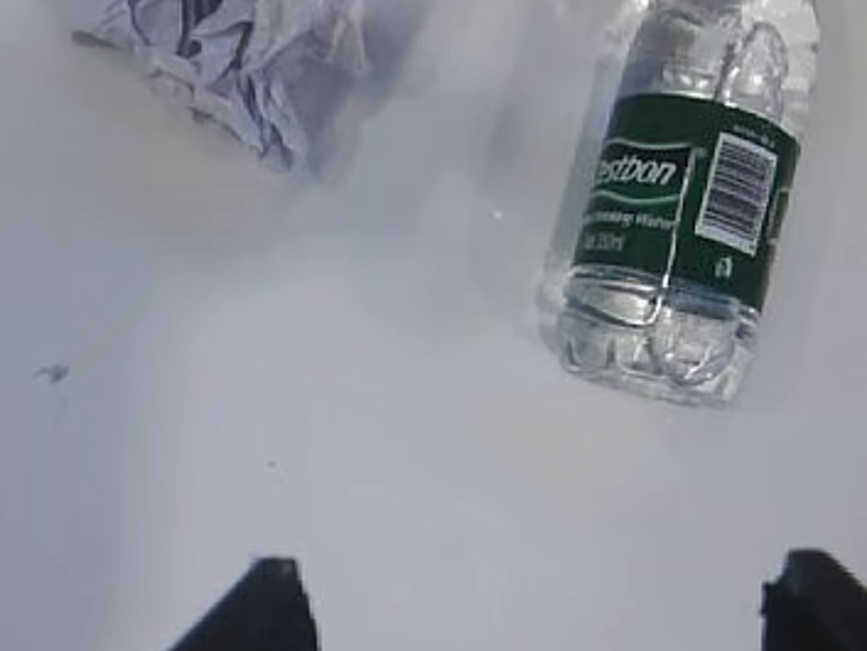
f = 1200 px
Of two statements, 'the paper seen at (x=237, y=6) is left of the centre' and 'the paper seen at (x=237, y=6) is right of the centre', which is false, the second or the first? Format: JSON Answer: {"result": "the second"}
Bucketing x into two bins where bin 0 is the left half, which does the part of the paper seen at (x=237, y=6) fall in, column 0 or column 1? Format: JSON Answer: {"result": "column 0"}
